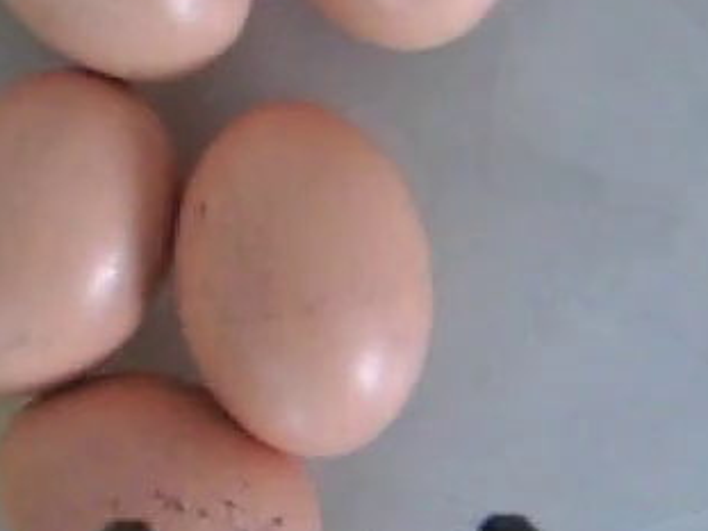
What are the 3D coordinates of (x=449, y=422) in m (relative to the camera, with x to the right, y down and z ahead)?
(0.019, 0.031, 0.219)

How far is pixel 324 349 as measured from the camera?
0.557 feet

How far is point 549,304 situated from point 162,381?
74 millimetres

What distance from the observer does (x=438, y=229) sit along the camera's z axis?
0.212 metres

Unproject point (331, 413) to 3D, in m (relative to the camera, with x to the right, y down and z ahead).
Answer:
(-0.004, 0.023, 0.176)

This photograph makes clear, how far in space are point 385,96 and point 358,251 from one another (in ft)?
0.156

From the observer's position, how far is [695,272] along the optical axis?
0.211 meters

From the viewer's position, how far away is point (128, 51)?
0.567 ft

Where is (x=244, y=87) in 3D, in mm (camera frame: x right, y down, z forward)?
(-20, -33, 208)

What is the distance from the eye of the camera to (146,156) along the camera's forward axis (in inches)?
7.30

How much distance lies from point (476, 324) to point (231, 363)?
5.9 cm

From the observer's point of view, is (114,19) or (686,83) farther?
(686,83)

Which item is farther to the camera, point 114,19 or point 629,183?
point 629,183

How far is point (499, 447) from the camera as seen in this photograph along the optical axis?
0.220m

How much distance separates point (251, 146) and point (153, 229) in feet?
0.079

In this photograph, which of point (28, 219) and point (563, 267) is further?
point (563, 267)

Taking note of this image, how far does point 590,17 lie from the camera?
20.3cm

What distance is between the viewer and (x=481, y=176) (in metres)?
0.210

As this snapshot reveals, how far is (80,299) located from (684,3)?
0.382ft

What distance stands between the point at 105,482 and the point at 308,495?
0.117ft

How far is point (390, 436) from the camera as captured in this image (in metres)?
0.221
